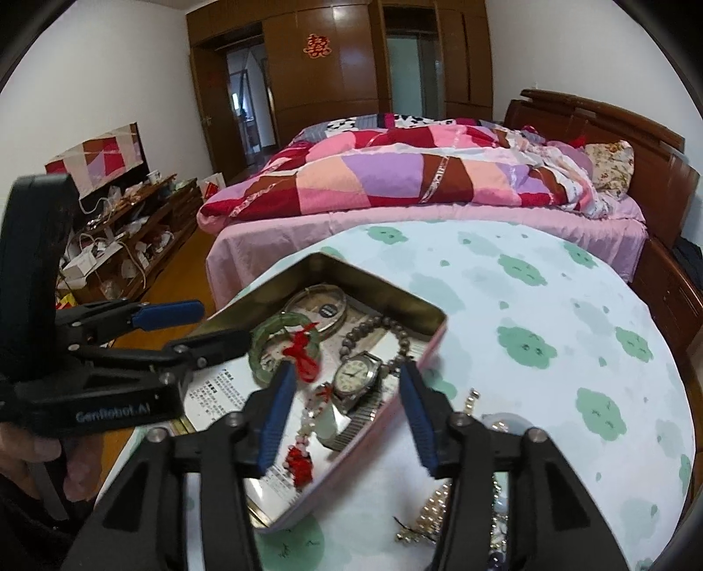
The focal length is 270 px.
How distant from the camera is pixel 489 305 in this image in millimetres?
252

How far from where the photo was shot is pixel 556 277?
0.263m

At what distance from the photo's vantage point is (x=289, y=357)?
19.9cm

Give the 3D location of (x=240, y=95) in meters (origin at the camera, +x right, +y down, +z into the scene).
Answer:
(-1.589, -3.169, 3.042)

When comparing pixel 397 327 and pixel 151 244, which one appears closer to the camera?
pixel 397 327

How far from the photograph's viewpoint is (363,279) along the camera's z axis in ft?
0.800

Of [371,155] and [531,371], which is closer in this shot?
[531,371]

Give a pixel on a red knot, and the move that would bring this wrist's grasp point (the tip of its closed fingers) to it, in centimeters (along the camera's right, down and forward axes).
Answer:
(300, 348), offset (-3.4, 0.0, 7.3)

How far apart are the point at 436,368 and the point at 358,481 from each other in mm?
111

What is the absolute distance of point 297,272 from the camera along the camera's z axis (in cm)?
25.9

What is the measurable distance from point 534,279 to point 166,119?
9.920 feet

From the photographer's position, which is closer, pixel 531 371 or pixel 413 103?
pixel 531 371

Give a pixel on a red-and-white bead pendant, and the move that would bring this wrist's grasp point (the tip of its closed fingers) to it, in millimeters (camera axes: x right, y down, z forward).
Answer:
[303, 439], offset (-29, 61, 40)

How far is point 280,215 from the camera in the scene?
0.786 m

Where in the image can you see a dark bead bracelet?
(374,327)

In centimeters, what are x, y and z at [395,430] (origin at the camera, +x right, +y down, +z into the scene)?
(3.8, 9.4, 17.5)

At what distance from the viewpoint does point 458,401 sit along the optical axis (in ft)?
0.607

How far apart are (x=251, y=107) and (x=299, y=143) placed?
330.5 centimetres

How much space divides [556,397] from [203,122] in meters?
3.675

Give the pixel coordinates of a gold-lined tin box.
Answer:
[433,327]

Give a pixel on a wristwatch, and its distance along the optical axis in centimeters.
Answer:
(356, 378), 19.0 centimeters

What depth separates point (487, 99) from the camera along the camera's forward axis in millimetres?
2227

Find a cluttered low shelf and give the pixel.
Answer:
[128,237]
